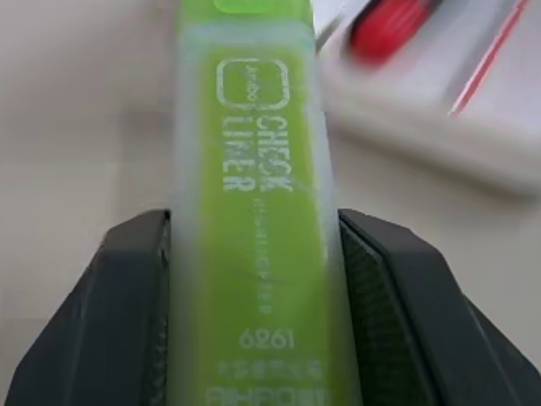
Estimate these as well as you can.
Question: Let me know the depth of the highlighter at [260, 236]. Report lengths in inches. Reply in plain English.
Answer: The camera is 3.4 inches from the highlighter at [260, 236].

Question: Where along the depth axis is the point at [259, 359], counting from the camera (inches)? Reply in plain English.
Answer: Around 3.0 inches.

Question: Pick the nearer of the point at [459, 89] and the point at [440, 372]. Reply in plain English.
Answer: The point at [440, 372], I think.

Question: which is deeper the point at [218, 38] or the point at [482, 80]
Reply in plain English.
Answer: The point at [482, 80] sits farther back.

Question: distance from camera to the point at [181, 5] (inches)? Reply in plain English.
Answer: The depth is 4.5 inches.

Question: For this image, is the point at [265, 376] less than 2 inches away from the camera? Reply YES or NO.
Answer: NO

Question: how far apart the point at [459, 89] and the highlighter at [260, 236]
Report lengths in inches. Reply in plain English.
Answer: The distance is about 6.3 inches.

